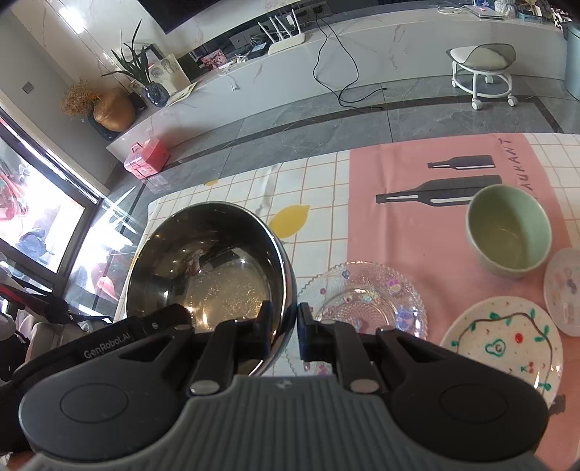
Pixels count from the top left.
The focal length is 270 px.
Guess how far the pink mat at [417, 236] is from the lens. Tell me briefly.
Somewhere near 0.28m.
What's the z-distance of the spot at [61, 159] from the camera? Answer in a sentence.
It's 1.54m away.
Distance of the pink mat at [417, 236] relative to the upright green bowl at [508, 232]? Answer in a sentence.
It comes to 0.11m.
